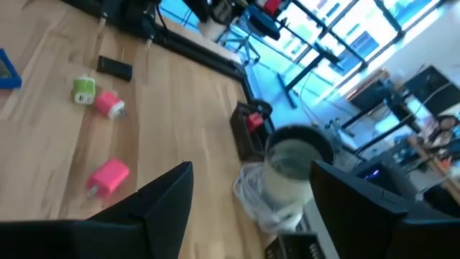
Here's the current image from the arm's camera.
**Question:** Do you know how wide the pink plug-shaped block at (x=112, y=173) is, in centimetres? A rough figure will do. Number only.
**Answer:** 3

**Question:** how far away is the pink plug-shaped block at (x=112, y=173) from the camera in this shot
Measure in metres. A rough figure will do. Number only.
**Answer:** 0.30

